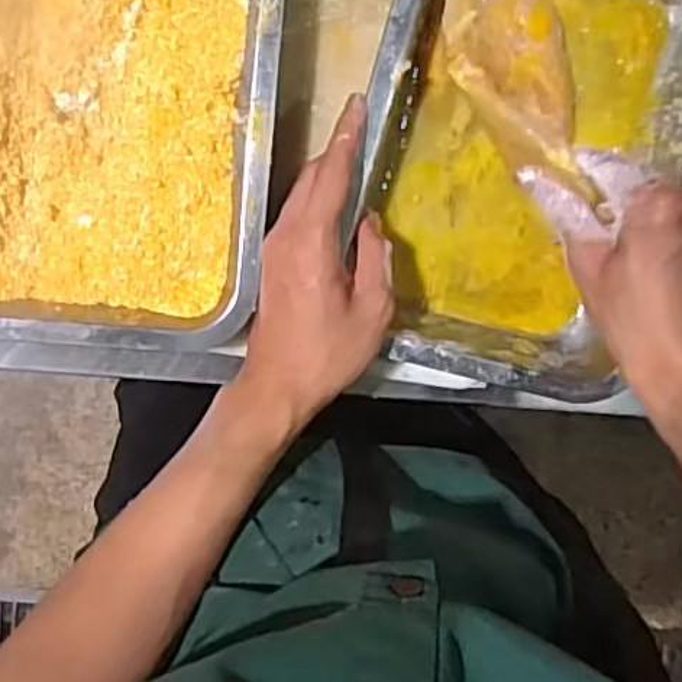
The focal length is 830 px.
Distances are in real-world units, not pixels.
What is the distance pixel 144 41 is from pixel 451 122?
0.185 m

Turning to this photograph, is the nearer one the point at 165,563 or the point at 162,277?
the point at 165,563

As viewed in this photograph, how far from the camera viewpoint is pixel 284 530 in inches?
16.62

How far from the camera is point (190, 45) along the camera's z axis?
440 mm

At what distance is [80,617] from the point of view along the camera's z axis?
0.354 m

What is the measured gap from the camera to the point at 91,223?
0.453 m

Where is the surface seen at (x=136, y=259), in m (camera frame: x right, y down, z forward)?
(-0.115, -0.046, 0.454)

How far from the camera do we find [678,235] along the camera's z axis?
41.1cm

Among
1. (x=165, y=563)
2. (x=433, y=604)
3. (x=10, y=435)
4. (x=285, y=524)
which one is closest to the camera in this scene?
(x=433, y=604)

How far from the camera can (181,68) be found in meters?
0.445

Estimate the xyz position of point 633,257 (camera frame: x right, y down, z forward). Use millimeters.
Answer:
(134, -40, 416)

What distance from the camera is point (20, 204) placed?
1.496ft

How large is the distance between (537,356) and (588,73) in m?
0.169

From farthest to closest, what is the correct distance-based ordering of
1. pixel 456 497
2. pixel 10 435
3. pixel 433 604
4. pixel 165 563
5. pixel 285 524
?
pixel 10 435 > pixel 456 497 > pixel 285 524 > pixel 165 563 > pixel 433 604

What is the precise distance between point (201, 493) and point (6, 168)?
21.6cm

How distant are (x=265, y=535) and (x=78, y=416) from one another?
39.80 inches

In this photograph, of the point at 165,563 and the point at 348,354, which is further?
the point at 348,354

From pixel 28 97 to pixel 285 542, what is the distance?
0.281 meters

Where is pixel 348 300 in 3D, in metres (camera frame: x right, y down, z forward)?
(0.002, -0.021, 0.435)

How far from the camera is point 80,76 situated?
44.8 cm

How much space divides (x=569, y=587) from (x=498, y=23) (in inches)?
11.82

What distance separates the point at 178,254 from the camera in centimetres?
45.7
